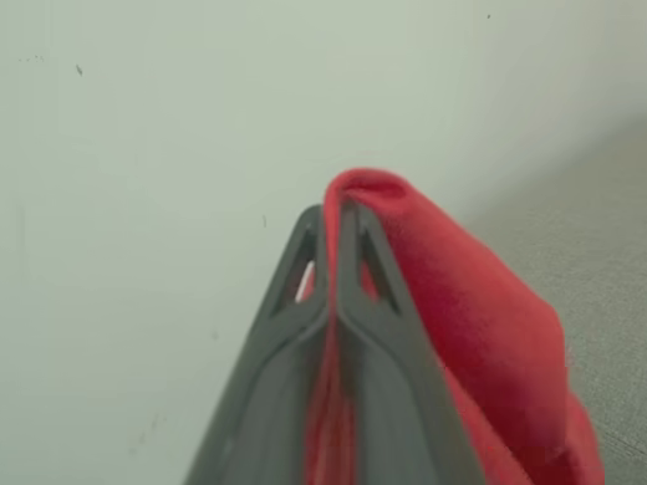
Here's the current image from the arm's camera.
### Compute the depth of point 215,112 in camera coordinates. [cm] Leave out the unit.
62

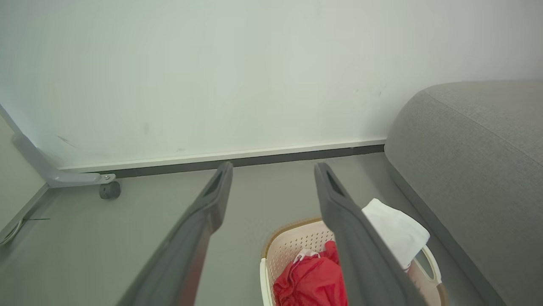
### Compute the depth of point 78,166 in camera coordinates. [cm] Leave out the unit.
67

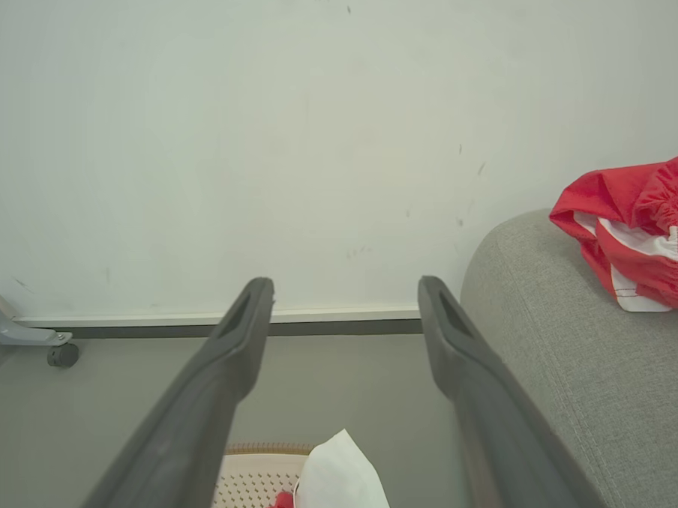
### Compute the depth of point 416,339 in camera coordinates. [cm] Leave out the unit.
74

